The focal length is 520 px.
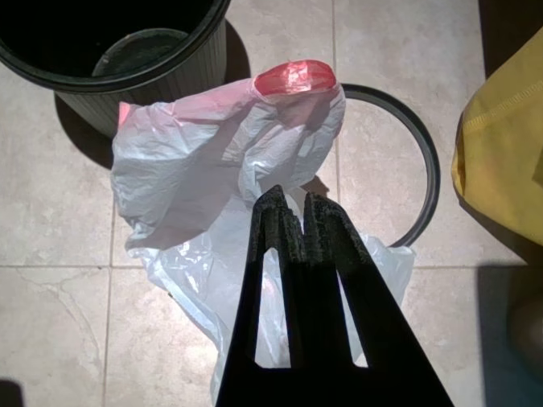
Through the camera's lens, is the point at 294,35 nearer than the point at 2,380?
No

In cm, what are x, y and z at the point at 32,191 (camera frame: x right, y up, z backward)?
(-32.8, 1.7, -70.3)

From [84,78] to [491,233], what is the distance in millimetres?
534

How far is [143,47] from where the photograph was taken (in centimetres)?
74.3

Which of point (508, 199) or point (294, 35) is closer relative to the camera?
point (508, 199)

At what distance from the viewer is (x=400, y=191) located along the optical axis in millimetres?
703

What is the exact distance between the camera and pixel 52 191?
704 mm

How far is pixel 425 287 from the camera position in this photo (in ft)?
2.218

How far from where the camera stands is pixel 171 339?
65.9cm

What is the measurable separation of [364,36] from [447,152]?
7.94 inches

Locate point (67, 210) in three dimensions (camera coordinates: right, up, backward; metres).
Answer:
(-0.277, -0.010, -0.698)

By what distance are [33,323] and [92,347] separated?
0.083 m

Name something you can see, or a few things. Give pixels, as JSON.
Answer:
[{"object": "white bag", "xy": [218, 146]}]

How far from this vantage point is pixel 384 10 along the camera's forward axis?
756mm

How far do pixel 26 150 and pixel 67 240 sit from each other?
14.4 cm

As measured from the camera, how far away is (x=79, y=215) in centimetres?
69.7

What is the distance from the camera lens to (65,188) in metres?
0.706
